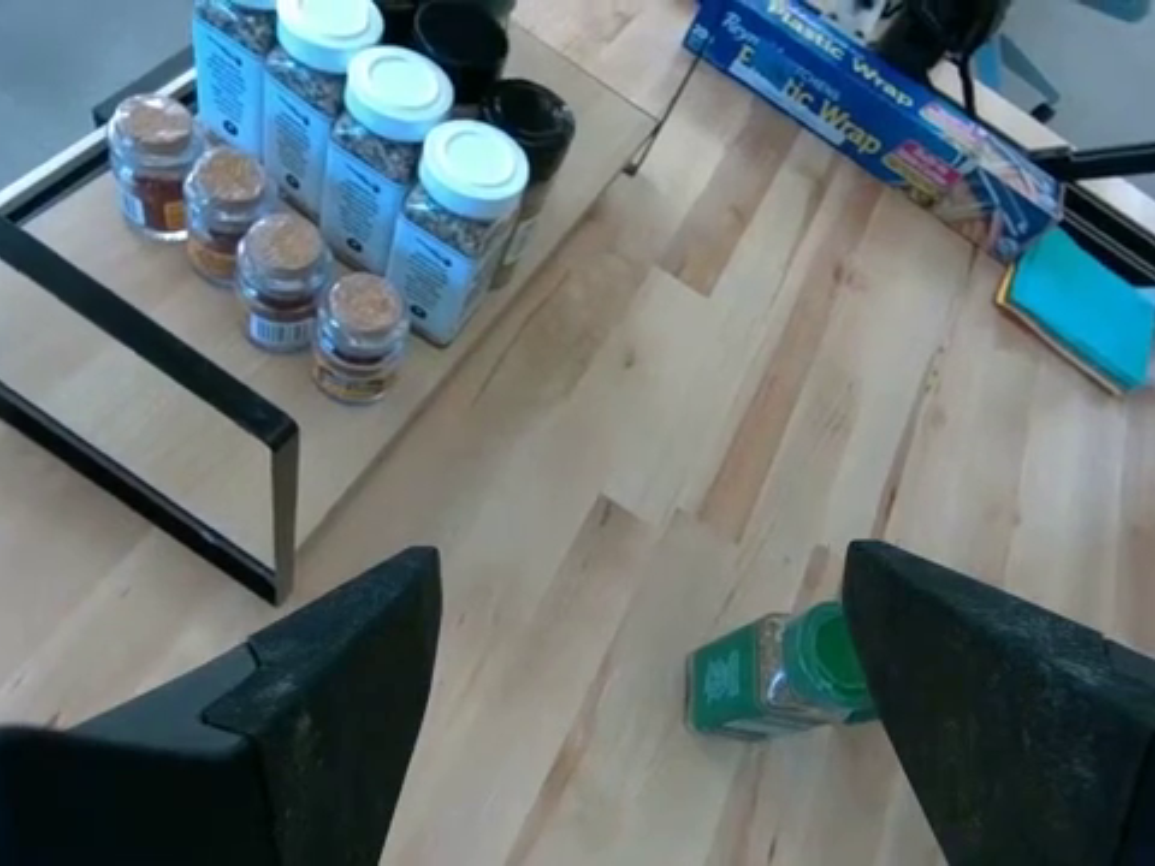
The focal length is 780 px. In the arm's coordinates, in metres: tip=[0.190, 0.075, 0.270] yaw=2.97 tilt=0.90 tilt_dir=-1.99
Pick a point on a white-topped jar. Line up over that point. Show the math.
White-topped jar: pixel (475, 169)
Spot straight below the gripper: (396, 783)
Gap right in the picture ~ -0.009 m (measured in the arm's xy plane; from this camera angle, the point appears right of the landing spot)
Gap up in the picture ~ 0.219 m
Picture right, in the arm's axes = (cos(yaw), sin(yaw)) = (cos(2.97), sin(2.97)) = (-0.985, 0.171)
Picture up, in the arm's axes = (-sin(yaw), cos(yaw)) = (-0.171, -0.985)
Move = gap right * picture right + gap up * picture up = -0.009 * (-0.985, 0.171) + 0.219 * (-0.171, -0.985) = (-0.029, -0.217) m
Goal = tip + move = (0.190, 0.075) + (-0.029, -0.217) = (0.161, -0.142) m
Distance to move = sqrt((-0.029)**2 + (-0.217)**2) = 0.219 m
Lined up already (within 0.02 m)? 0.219 >= 0.02, so no
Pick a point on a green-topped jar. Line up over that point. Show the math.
Green-topped jar: pixel (776, 677)
Spot straight below the gripper: (396, 783)
Gap right in the picture ~ 0.147 m
Gap up in the picture ~ 0.039 m
Picture right, in the arm's axes = (cos(yaw), sin(yaw)) = (cos(2.97), sin(2.97)) = (-0.985, 0.171)
Picture up, in the arm's axes = (-sin(yaw), cos(yaw)) = (-0.171, -0.985)
Move = gap right * picture right + gap up * picture up = 0.147 * (-0.985, 0.171) + 0.039 * (-0.171, -0.985) = (-0.151, -0.013) m
Goal = tip + move = (0.190, 0.075) + (-0.151, -0.013) = (0.039, 0.062) m
Distance to move = sqrt((-0.151)**2 + (-0.013)**2) = 0.152 m
Lined up already (within 0.02 m)? 0.152 >= 0.02, so no
